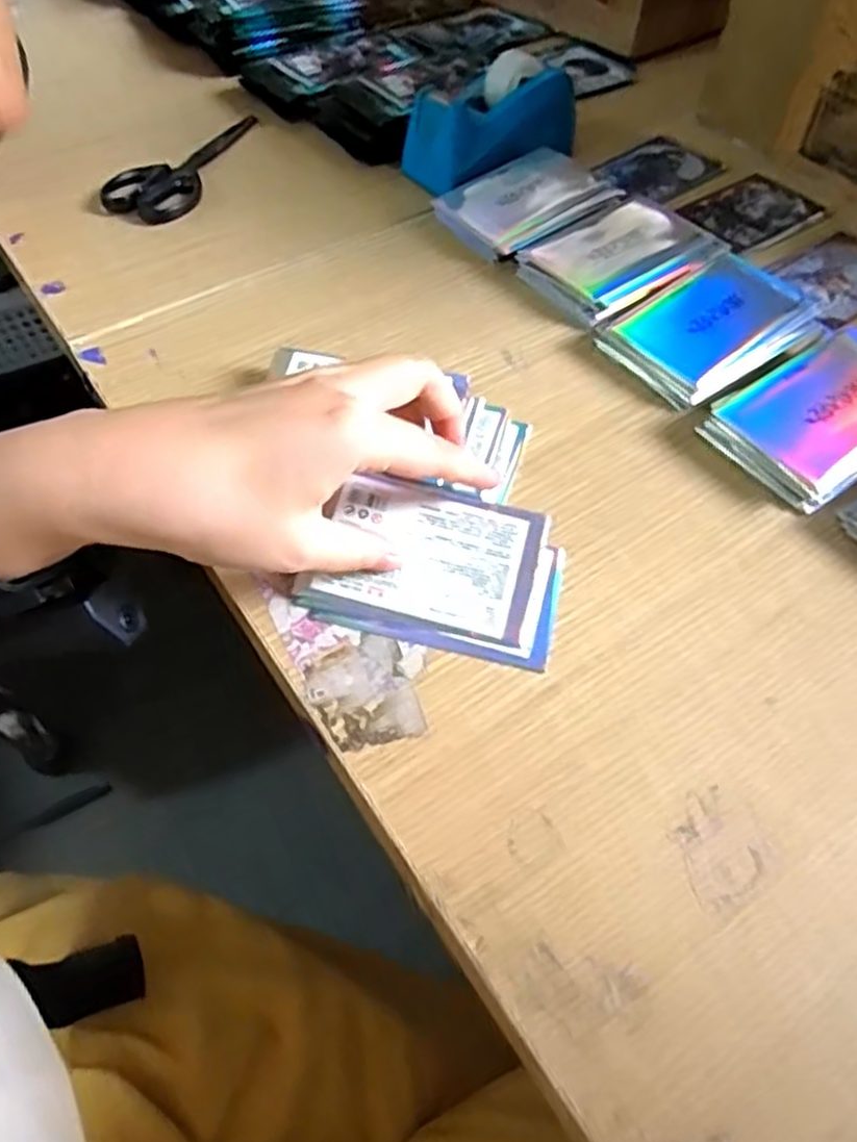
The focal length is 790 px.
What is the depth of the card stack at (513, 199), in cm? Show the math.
Endpoints: (455, 236), (588, 170)
Actual span: about 9.3 cm
Span in pixels = sqrt((588 - 455)^2 + (236 - 170)^2) = 148 px
Depth = focal length * actual span / span in pixels = 790 * 9.3 / 148 = 49.6 cm
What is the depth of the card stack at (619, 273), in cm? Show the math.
Endpoints: (517, 270), (723, 245)
Actual span: about 11.7 cm
Span in pixels = sqrt((723 - 517)^2 + (270 - 245)^2) = 208 px
Depth = focal length * actual span / span in pixels = 790 * 11.7 / 208 = 44.4 cm
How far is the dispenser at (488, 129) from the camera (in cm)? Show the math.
Endpoints: (401, 153), (575, 117)
Actual span: about 11.5 cm
Span in pixels = sqrt((575 - 401)^2 + (153 - 117)^2) = 178 px
Depth = focal length * actual span / span in pixels = 790 * 11.5 / 178 = 51.0 cm
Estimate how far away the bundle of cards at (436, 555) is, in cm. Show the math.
Endpoints: (293, 584), (532, 646)
Actual span: about 10.1 cm
Span in pixels = sqrt((532 - 293)^2 + (646 - 584)^2) = 247 px
Depth = focal length * actual span / span in pixels = 790 * 10.1 / 247 = 32.3 cm
